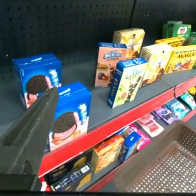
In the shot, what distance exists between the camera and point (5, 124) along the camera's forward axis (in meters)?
0.478

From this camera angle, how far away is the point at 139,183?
0.539m

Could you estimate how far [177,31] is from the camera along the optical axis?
0.876 metres

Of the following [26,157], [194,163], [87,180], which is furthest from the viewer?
[87,180]

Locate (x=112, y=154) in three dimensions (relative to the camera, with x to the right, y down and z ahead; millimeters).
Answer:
(69, 267, 841)

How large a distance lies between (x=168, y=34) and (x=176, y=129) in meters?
0.530

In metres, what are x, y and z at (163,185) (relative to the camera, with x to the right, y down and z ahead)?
(0.206, 0.276, 0.540)

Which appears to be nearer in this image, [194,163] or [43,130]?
[43,130]

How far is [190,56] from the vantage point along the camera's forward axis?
0.742 metres

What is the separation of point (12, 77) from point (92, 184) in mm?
575

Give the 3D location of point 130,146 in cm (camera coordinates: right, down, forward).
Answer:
(15.6, 23.3, 84.3)

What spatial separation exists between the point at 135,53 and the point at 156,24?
0.871 feet

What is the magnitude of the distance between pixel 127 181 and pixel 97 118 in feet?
0.671

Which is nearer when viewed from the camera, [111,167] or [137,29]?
[137,29]

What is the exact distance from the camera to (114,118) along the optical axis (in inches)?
20.96

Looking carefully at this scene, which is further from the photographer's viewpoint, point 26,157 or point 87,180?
point 87,180

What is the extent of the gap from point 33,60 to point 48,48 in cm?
18.5

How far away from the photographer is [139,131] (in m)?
1.044

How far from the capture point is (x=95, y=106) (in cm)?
54.9

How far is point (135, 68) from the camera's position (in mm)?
473

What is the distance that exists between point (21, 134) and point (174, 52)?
0.711 m

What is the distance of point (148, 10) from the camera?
2.548 ft

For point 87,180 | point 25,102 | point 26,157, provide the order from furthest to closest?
point 87,180, point 25,102, point 26,157
